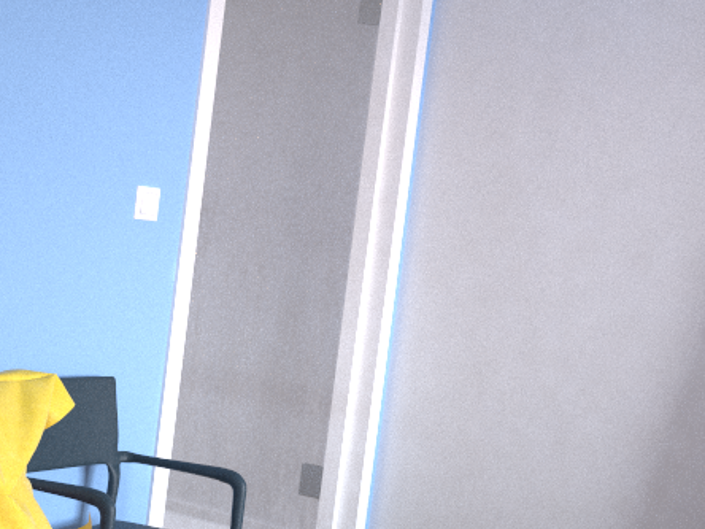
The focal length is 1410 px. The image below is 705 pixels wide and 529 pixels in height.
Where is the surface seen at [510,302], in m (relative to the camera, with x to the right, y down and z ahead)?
(0.48, 0.12, 4.25)

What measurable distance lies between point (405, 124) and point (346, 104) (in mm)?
217

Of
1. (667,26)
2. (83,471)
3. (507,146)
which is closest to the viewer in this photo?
(83,471)

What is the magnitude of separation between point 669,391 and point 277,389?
51.1 inches

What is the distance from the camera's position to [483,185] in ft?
14.2

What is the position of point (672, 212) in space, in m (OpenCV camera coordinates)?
(0.92, -0.15, 3.98)

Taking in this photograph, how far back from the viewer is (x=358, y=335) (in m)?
4.42

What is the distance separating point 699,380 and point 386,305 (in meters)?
1.03

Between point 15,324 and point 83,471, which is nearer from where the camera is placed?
point 15,324

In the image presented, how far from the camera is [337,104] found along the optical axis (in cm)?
449

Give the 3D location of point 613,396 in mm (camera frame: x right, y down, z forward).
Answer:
(762, 384, 4048)

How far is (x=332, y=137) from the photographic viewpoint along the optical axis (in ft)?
14.8

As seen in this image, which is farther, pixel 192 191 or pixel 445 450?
pixel 445 450

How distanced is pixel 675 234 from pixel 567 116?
0.50 metres

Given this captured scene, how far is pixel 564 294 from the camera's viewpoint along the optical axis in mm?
4154

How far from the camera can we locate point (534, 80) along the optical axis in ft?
13.9

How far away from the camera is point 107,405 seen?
11.0 feet

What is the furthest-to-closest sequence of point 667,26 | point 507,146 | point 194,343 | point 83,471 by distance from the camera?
1. point 194,343
2. point 507,146
3. point 667,26
4. point 83,471

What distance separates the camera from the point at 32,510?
7.49ft

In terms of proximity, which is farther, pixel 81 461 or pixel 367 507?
pixel 367 507

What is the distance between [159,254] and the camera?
11.6 ft

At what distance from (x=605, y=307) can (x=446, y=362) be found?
56cm

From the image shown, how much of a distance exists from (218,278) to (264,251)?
20 cm
